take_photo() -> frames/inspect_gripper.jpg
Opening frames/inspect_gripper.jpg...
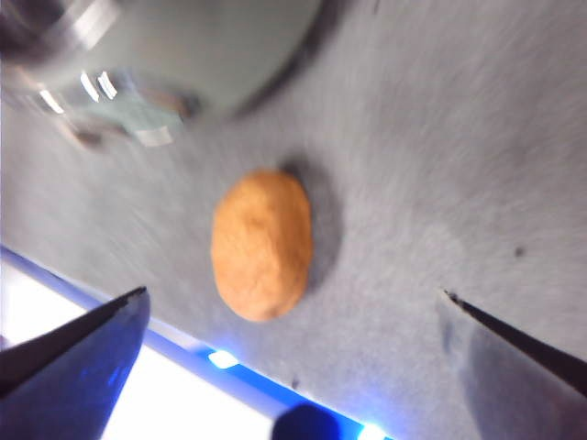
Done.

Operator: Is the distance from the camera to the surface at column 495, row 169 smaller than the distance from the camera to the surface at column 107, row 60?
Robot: no
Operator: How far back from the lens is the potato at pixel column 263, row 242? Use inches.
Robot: 9.4
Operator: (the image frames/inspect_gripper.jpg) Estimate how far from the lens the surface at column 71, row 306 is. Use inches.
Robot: 15.8
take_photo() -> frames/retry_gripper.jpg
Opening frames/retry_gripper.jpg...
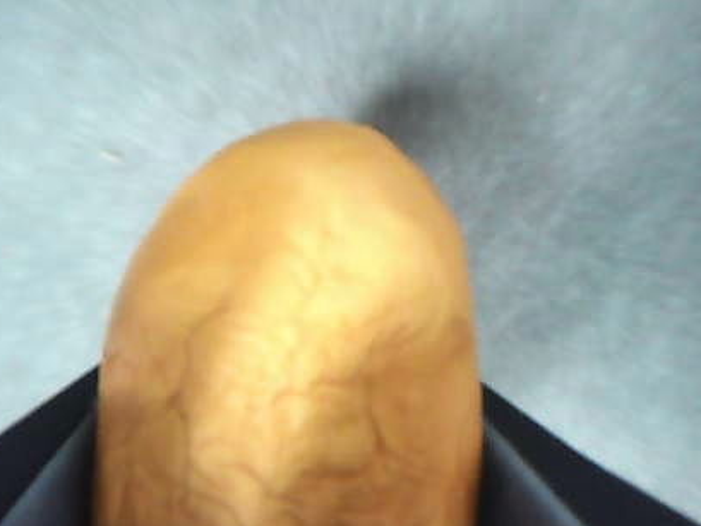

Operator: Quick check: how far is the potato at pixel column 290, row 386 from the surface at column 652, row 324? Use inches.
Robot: 4.7
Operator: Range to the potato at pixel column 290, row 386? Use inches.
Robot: 3.1
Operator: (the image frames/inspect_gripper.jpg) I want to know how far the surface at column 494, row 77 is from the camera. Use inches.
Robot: 8.9
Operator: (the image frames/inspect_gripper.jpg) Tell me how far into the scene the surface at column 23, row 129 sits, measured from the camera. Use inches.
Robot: 17.4
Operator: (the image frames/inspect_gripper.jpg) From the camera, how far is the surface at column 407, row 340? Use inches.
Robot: 9.8
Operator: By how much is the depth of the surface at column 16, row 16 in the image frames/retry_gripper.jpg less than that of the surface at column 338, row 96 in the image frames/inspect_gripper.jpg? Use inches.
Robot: 3.7
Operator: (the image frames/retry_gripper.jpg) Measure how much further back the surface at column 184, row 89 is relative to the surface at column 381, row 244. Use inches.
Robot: 3.4
